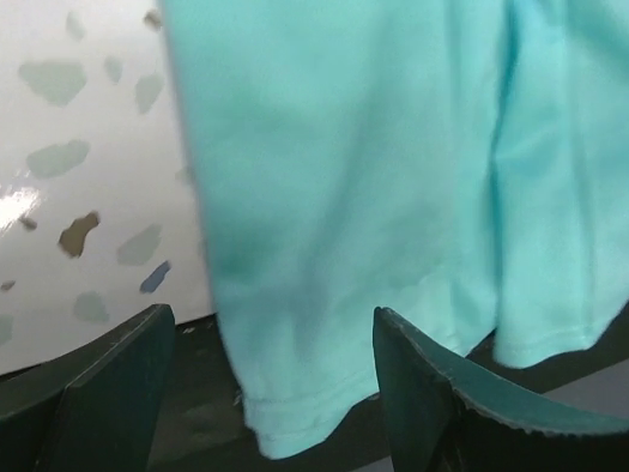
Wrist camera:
Which object lies further away from the lens, pixel <550, 290> or pixel <94, 282>? Answer in a sentence. -> The farther one is pixel <550, 290>.
Compute the depth of pixel <387, 26> in camera coordinates. (in mm) Tell me briefly. -> Maybe 190 millimeters.
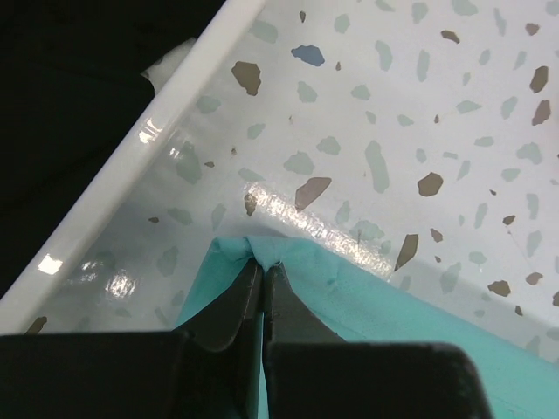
Which object lies further away from the lens, pixel <278, 85> or pixel <499, 262>? Answer in a sentence. -> The farther one is pixel <499, 262>.
Compute the depth of pixel <405, 263> in camera coordinates. (in mm) Tell me briefly. -> Maybe 215 millimeters.
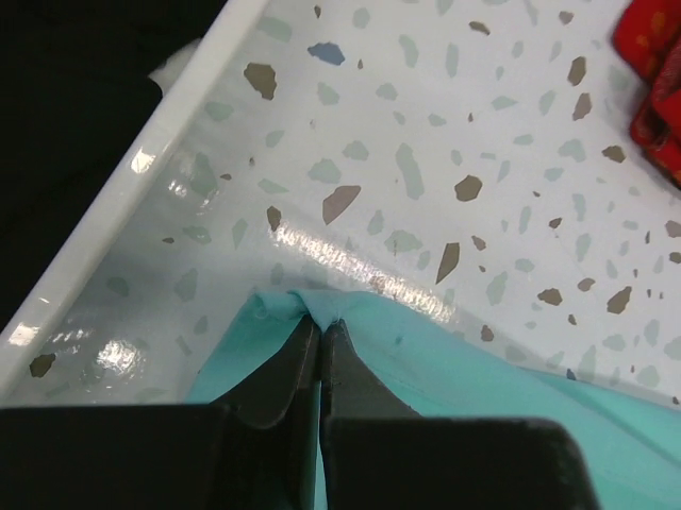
Which object lies further away from the lens, pixel <529, 214> or pixel <111, 203>? Answer in a sentence. -> The farther one is pixel <529, 214>.
Compute the depth of pixel <36, 105> in camera coordinates. (in mm) Tell me briefly. -> Maybe 125 millimeters.
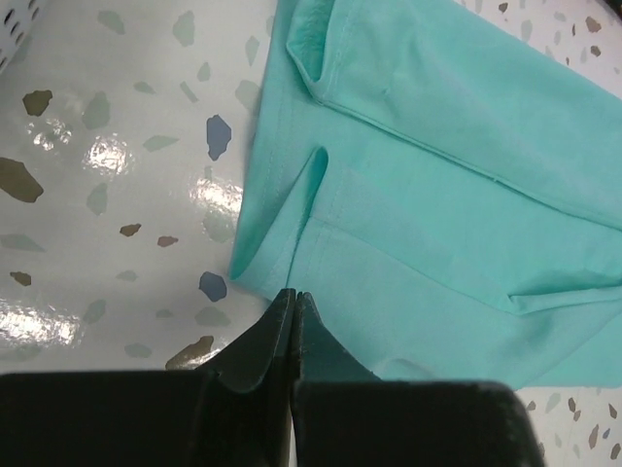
Which object lies further away from the lens, pixel <333, 181> or pixel <480, 305>? Answer in a sentence. -> The farther one is pixel <480, 305>.
Compute the depth of pixel <561, 19> in camera coordinates. (in mm) Tell me briefly. -> Maybe 293 millimeters.
